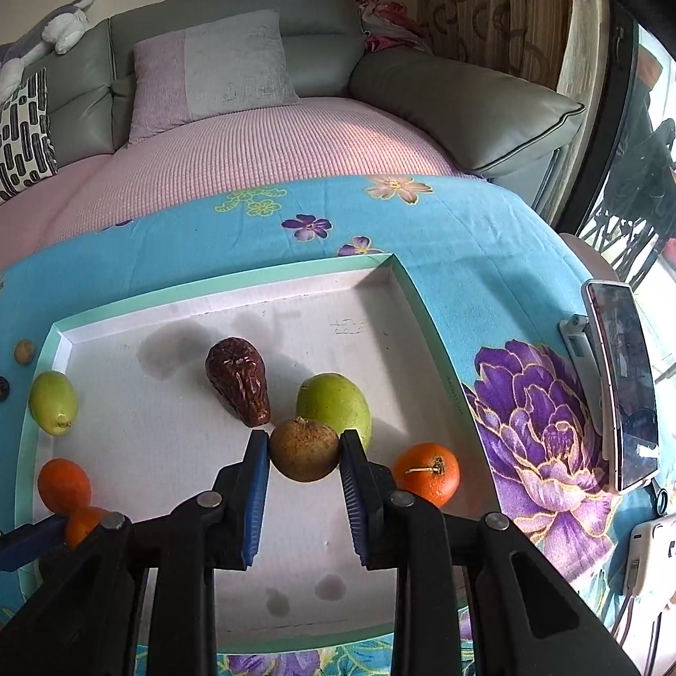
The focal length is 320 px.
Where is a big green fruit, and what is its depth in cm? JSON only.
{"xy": [332, 400], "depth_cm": 15.6}
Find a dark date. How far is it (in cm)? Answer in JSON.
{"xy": [234, 364], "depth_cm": 17.7}
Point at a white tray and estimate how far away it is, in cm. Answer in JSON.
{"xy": [153, 435], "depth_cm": 18.6}
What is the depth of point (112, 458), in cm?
17.8
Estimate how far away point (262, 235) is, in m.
0.285
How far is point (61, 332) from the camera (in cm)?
21.6
